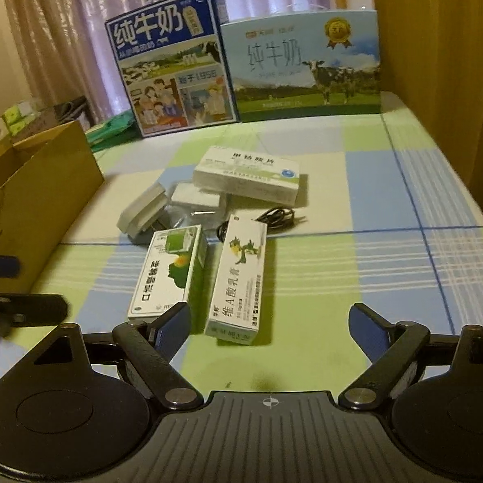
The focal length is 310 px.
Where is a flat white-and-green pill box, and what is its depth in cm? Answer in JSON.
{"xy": [249, 174], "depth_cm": 34.7}
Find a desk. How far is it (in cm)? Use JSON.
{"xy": [353, 270], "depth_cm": 28.0}
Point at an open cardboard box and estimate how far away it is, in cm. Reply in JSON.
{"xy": [32, 192], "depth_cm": 32.6}
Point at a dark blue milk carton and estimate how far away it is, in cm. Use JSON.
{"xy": [175, 64], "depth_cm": 49.2}
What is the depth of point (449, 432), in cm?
4.1
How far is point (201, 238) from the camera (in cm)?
31.1
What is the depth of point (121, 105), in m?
1.477
